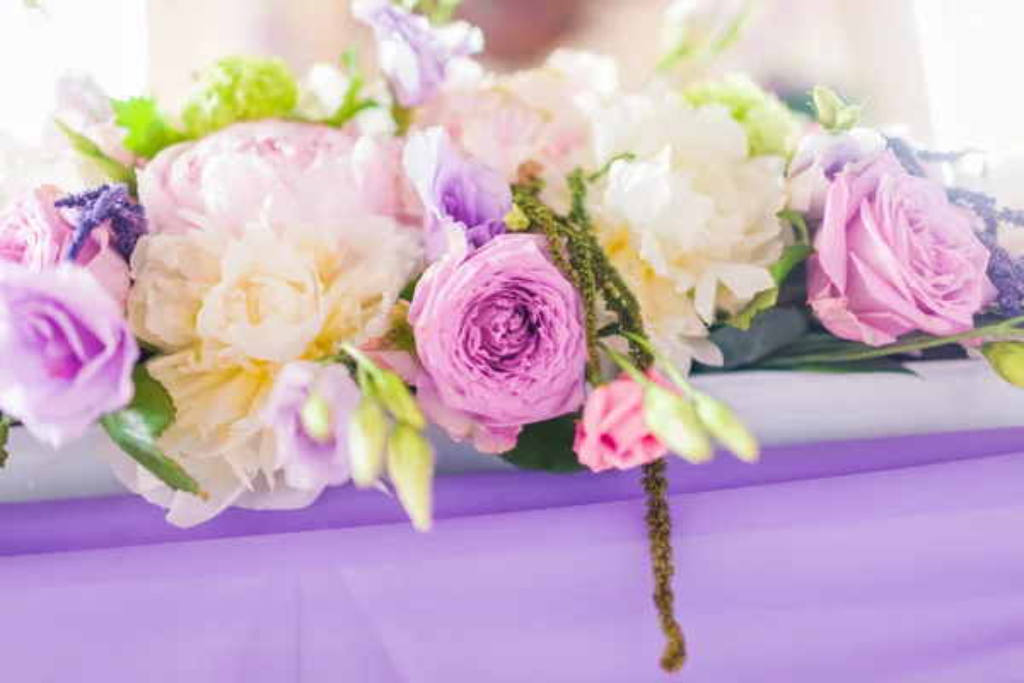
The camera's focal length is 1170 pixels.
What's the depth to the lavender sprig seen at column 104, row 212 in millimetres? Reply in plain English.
I'd estimate 424 millimeters.
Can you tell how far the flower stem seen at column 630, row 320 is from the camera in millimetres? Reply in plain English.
I'd say 447 millimeters.
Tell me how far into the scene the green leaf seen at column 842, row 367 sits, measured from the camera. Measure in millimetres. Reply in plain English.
About 485 millimeters.
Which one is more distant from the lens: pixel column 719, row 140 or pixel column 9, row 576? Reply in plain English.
That's pixel column 719, row 140.
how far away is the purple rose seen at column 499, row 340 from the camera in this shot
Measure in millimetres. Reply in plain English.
Approximately 424 millimeters.
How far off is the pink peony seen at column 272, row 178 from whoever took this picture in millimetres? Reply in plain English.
The pink peony seen at column 272, row 178 sits about 448 millimeters away.
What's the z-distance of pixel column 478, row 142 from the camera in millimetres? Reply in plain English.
About 545 millimeters from the camera.
